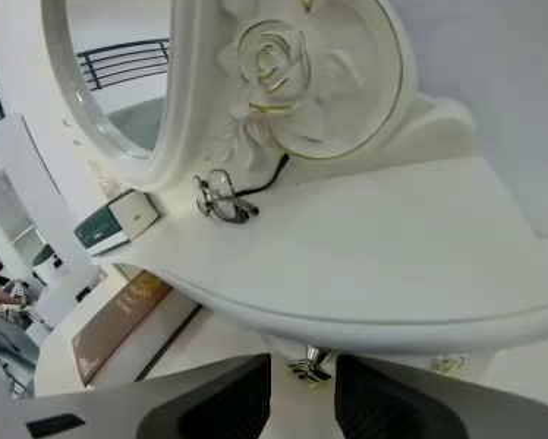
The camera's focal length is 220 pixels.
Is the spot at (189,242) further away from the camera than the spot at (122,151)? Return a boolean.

false

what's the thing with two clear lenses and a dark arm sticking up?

It's a pair of eyeglasses.

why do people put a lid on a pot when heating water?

A lid traps heat and steam, so the water boils faster.

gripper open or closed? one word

Open

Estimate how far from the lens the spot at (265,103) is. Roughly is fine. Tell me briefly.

Estimated at 0.16 m.

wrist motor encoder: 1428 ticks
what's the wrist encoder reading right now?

1428 ticks

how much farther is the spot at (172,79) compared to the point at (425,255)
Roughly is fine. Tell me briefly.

Just about 0.13 m.

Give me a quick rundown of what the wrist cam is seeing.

The camera is looking at an ornate white piece of furniture with gold trim, a carved flower and a mirror. A few items rest on its surfaces, including a pair of glasses and a small green and white box. The gripper's dark fingertips are at the bottom of the frame, near a metallic knob.

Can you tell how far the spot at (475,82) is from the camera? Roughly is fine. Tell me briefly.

Around 0.11 m.

